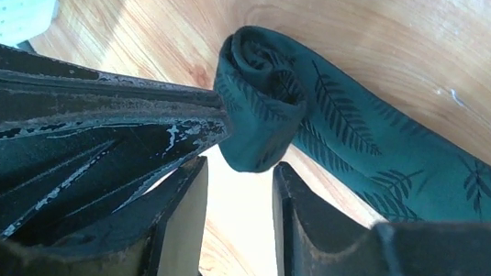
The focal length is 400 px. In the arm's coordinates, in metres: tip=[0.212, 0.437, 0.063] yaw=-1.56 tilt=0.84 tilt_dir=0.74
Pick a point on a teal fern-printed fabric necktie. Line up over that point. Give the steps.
Teal fern-printed fabric necktie: at (296, 104)
Where the gripper would land: (257, 155)
Error right in the image ≈ 0.008 m
Error up in the image ≈ 0.020 m
Image right, in the arm's axes = (cos(yaw), sin(yaw)) = (cos(-1.56), sin(-1.56)) = (0.011, -1.000)
Image up, in the arm's axes = (-sin(yaw), cos(yaw)) = (1.000, 0.011)
Move = error right × image right + error up × image up = 0.008 × (0.011, -1.000) + 0.020 × (1.000, 0.011) = (0.020, -0.008) m
Goal = tip + move = (0.212, 0.437) + (0.020, -0.008) = (0.232, 0.429) m
Distance to move = √(0.020² + (-0.008)²) = 0.022 m
Lined up to begin with (within 0.02 m)? 0.022 ≥ 0.02, so no
